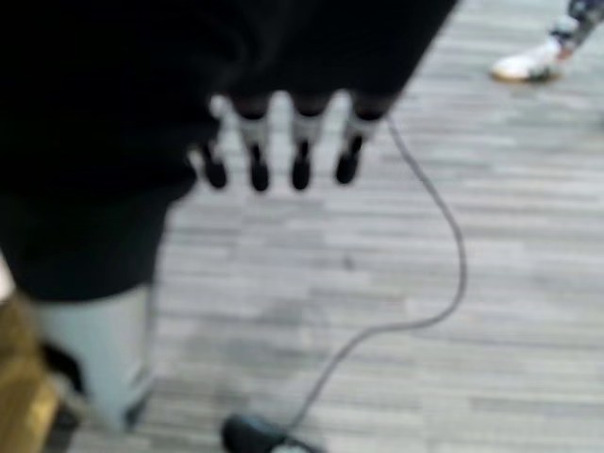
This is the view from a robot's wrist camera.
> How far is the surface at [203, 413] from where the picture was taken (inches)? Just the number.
21.7
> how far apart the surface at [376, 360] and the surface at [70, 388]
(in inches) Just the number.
20.2
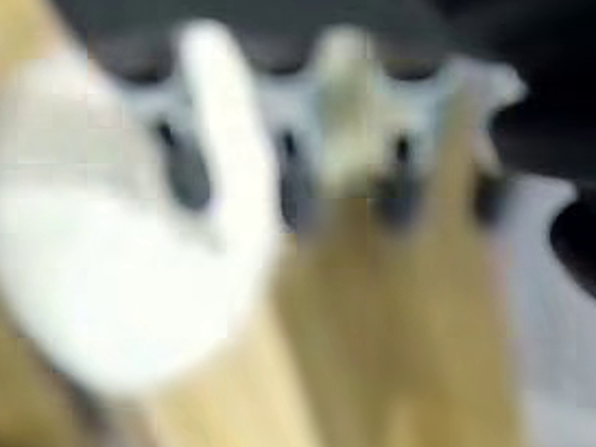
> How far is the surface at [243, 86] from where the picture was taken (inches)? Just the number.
6.9
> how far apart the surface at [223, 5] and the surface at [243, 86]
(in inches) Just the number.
3.1
